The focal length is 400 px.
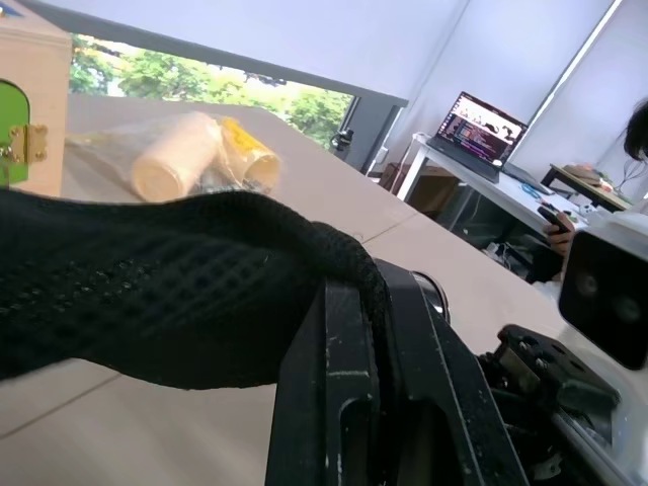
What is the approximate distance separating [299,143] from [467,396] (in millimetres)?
686

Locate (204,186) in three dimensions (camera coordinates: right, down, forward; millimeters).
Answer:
(-123, -60, 410)

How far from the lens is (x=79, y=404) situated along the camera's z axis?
0.208 meters

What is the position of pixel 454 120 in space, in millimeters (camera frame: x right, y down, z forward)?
(454, -436, 1392)

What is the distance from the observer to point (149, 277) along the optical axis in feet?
0.257

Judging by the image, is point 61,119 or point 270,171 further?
point 270,171

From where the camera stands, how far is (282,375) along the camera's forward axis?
0.208 ft

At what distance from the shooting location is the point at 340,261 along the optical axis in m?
0.082

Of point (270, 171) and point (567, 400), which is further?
point (270, 171)

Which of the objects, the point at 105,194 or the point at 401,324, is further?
the point at 105,194

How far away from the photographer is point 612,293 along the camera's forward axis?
123 millimetres

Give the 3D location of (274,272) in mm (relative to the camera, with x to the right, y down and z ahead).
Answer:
(-10, 6, 85)

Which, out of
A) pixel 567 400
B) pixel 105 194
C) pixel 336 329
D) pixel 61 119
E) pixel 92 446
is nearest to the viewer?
pixel 336 329

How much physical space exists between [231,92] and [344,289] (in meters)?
1.009

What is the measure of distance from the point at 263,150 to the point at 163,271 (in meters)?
0.383

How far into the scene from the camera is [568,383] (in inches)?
4.66

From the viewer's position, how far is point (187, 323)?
0.270 ft

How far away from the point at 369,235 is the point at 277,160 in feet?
0.510

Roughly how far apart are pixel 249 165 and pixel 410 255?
0.790 feet

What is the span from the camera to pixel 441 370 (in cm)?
6.3

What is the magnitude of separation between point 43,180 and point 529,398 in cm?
31.9

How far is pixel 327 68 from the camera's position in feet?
3.220

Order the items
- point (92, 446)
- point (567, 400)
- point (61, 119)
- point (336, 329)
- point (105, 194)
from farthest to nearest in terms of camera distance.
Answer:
point (105, 194), point (61, 119), point (92, 446), point (567, 400), point (336, 329)
